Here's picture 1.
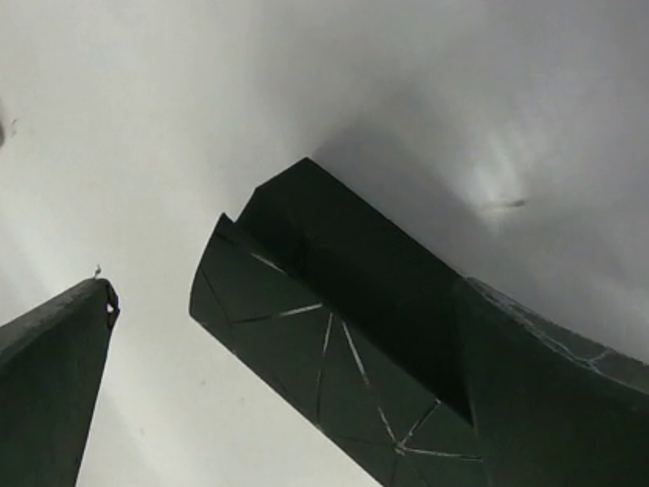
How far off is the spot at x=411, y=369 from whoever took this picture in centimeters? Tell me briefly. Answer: 14.1 cm or so.
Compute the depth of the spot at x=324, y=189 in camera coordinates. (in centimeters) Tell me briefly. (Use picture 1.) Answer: 17.1 cm.
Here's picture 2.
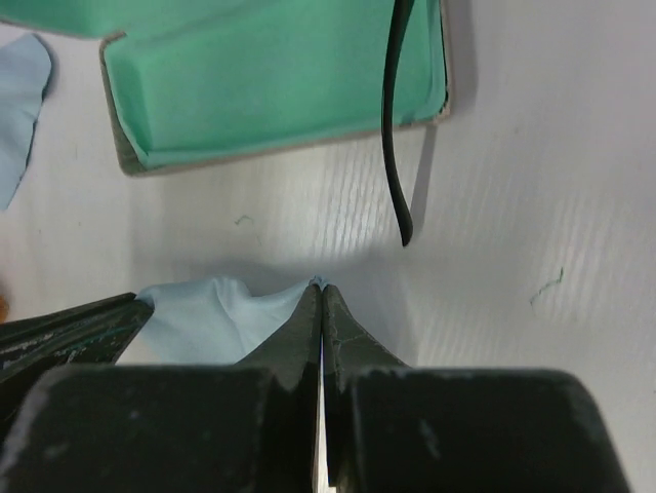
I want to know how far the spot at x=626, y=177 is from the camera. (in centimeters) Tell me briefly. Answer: Somewhere near 13.0 cm.
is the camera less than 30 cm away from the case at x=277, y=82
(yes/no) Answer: yes
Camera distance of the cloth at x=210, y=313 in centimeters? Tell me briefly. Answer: Estimated at 19.2 cm.
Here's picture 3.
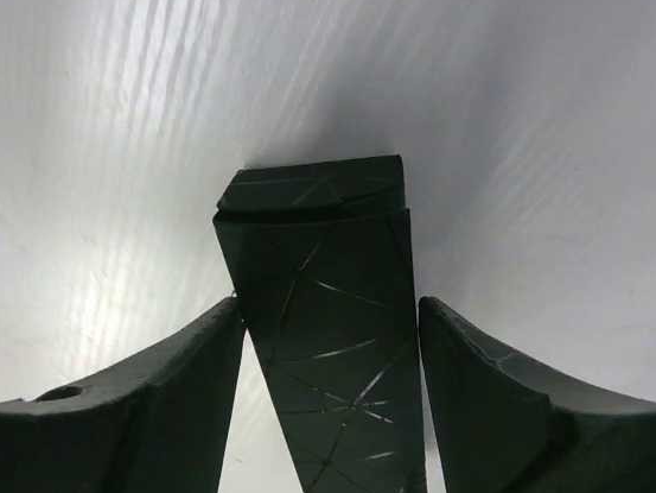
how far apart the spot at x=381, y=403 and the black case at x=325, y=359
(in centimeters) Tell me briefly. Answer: 2.7 cm or so.
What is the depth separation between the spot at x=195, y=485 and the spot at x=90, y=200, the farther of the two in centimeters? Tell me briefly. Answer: 6.1 cm farther.
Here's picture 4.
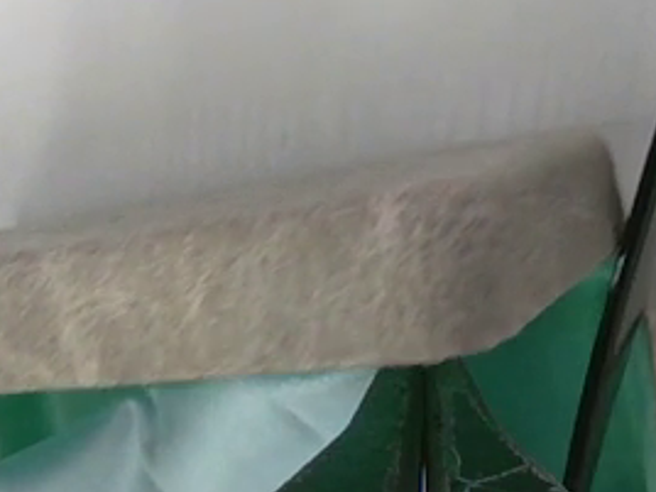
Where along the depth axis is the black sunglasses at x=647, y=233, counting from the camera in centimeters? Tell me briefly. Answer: Estimated at 14.5 cm.
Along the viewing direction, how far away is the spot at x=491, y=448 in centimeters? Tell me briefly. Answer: About 10.0 cm from the camera.
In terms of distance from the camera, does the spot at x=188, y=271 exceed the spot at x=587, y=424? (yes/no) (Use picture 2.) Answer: yes
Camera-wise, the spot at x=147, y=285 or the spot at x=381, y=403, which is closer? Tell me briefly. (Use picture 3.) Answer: The spot at x=381, y=403 is in front.
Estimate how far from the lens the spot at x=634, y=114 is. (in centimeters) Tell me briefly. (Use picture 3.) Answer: 13.4 cm from the camera.
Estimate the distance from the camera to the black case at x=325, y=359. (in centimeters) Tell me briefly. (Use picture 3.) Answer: I'd estimate 14.8 cm.
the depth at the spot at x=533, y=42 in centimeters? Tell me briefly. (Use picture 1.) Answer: It's roughly 13.6 cm from the lens.
